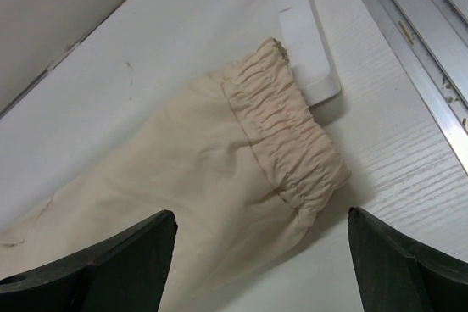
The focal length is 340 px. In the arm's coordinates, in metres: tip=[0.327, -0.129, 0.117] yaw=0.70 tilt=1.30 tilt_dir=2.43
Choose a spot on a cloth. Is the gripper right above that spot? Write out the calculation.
Cloth: at (234, 156)
Spot straight below the gripper: (336, 247)
Error right in the picture ≈ -0.040 m
Error up in the picture ≈ 0.052 m
Picture right, in the arm's axes = (cos(yaw), sin(yaw)) = (cos(0.70), sin(0.70)) = (0.765, 0.644)
Picture up, in the arm's axes = (-sin(yaw), cos(yaw)) = (-0.644, 0.765)
Move = error right * picture right + error up * picture up = -0.040 * (0.765, 0.644) + 0.052 * (-0.644, 0.765) = (-0.064, 0.014) m
New position = tip + move = (0.327, -0.129) + (-0.064, 0.014) = (0.263, -0.115) m
Distance to move = sqrt((-0.064)^2 + 0.014^2) = 0.066 m
Lined up (within 0.02 m)? 0.066 >= 0.02, so no
